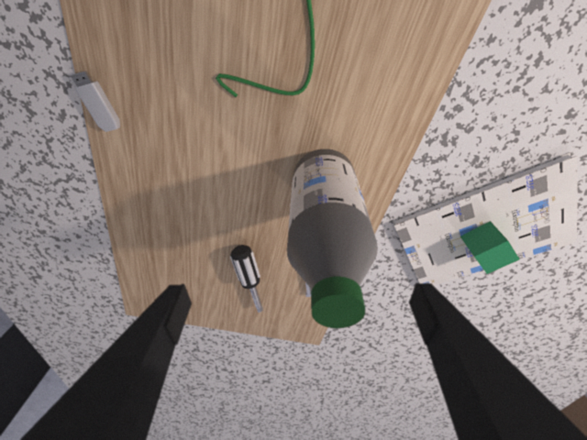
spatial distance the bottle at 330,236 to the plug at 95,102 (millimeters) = 235
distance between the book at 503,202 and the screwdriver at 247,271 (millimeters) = 286
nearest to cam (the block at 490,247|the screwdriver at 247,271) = block
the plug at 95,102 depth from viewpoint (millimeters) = 245
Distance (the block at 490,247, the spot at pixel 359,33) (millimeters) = 235
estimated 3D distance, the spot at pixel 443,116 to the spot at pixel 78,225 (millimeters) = 413
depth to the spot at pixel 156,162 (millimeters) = 286
